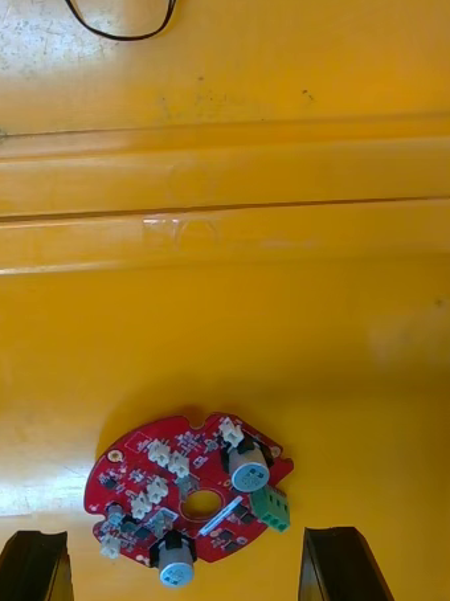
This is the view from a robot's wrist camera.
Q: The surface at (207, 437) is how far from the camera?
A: 220mm
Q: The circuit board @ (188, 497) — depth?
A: 237mm
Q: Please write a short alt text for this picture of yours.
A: A red circuit board on a yellow surface, seen from above a robot gripper.
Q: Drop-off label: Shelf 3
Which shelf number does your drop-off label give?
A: Shelf 3
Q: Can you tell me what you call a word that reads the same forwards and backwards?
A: A palindrome
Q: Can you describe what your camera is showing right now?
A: A red circuit board with white connectors, two round silver components and a green terminal block lies on a glossy yellow surface, with my gripper's dark fingertips at the bottom edge and a bit of black wire at the top.
